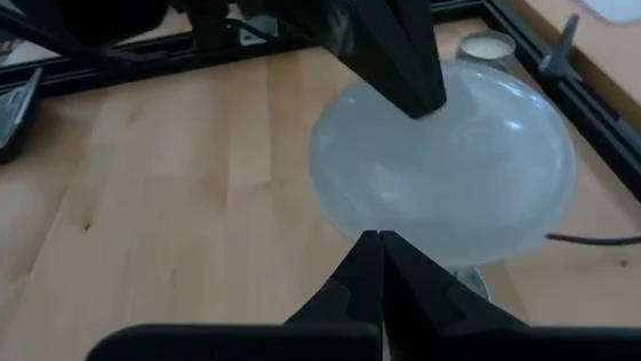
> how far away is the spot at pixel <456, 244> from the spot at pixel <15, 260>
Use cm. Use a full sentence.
The distance separating the spot at pixel <15, 260> and the spot at pixel <456, 244> is roughly 39.1 centimeters.
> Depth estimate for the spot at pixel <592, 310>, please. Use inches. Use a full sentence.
From the lens, the spot at pixel <592, 310> is about 9.4 inches away.
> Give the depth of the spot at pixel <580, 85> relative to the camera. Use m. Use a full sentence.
In camera coordinates, the spot at pixel <580, 85> has a depth of 0.357 meters.
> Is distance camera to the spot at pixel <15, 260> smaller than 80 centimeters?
Yes
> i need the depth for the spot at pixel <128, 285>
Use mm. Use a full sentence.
From where the picture was taken, the spot at pixel <128, 285> is about 311 millimeters away.
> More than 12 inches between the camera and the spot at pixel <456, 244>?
No
